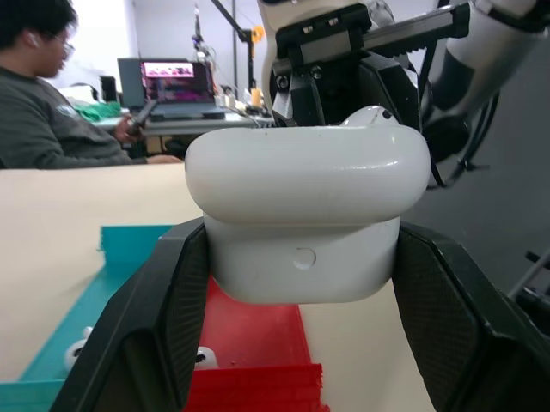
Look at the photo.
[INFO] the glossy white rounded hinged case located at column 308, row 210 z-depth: 7.4 cm
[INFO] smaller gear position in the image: No smaller gear in this image
